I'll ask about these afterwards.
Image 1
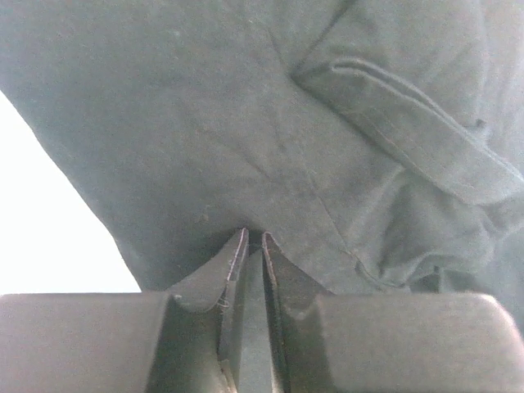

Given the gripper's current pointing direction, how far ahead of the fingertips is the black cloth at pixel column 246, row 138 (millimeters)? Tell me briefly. 23 millimeters from the fingertips.
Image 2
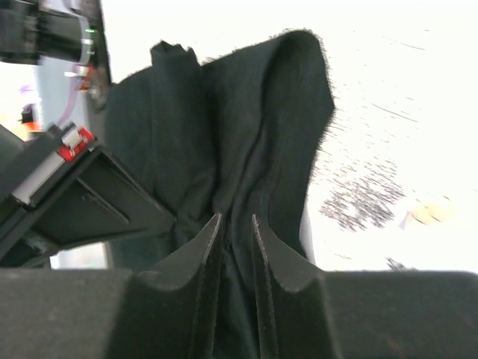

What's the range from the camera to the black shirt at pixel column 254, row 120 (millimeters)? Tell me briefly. About 189 millimeters from the camera.
